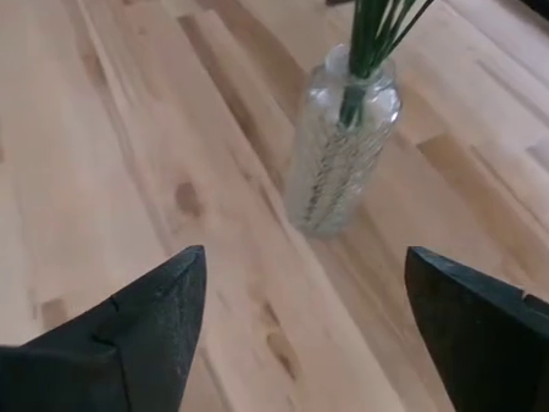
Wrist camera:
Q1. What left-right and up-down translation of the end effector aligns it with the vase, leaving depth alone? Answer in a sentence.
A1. Jog 27mm to the right and 23mm up.

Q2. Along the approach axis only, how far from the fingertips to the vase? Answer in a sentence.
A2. The vase is 108mm ahead.

